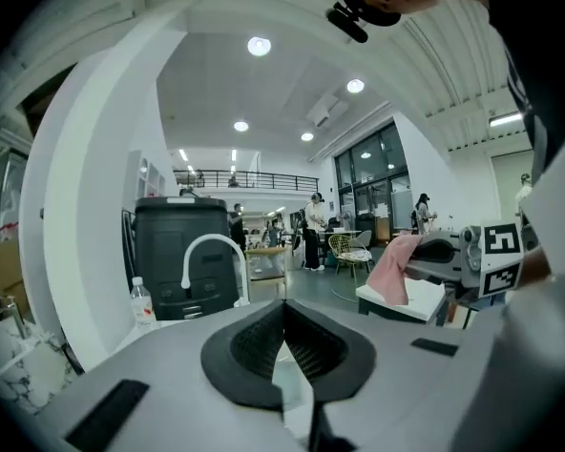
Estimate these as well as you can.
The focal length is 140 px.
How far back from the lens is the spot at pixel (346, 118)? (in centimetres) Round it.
470cm
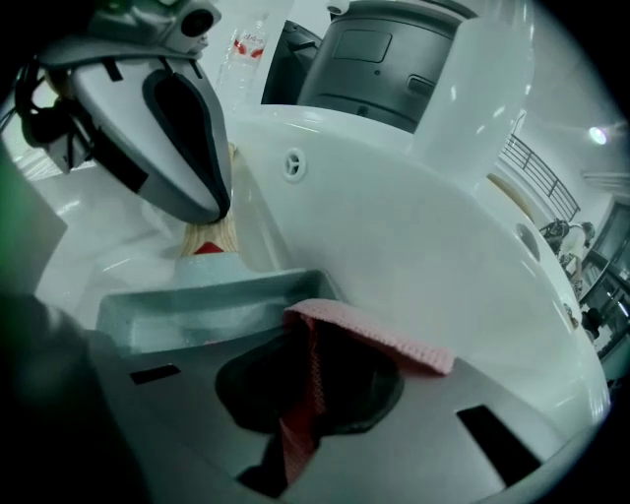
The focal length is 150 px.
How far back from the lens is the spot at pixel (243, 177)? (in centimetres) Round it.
16cm
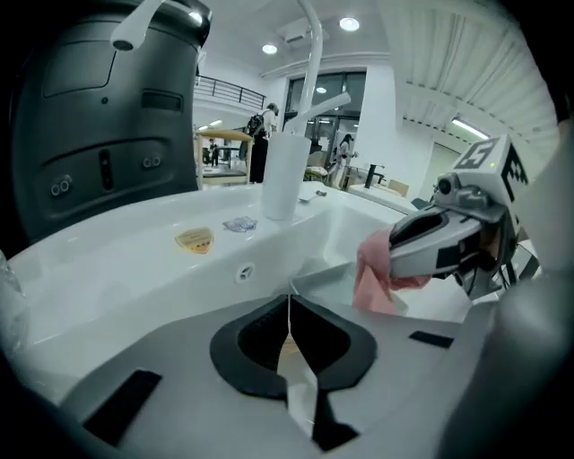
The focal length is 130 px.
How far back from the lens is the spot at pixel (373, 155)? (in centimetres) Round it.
369cm
